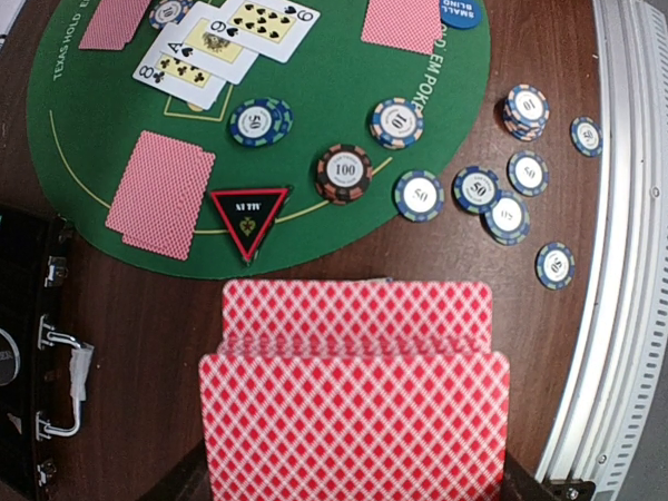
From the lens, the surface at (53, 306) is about 27 centimetres away.
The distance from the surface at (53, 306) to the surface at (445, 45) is 42 centimetres.
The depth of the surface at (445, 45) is 29 centimetres.
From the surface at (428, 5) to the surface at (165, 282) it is 34 centimetres.
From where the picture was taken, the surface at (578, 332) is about 28 centimetres away.
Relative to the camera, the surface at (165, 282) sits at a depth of 28 centimetres.
